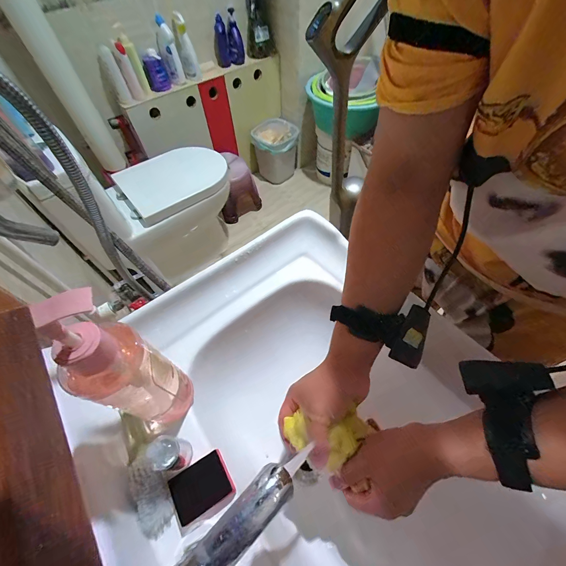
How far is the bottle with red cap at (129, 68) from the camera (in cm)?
114.7
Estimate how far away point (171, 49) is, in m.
1.17
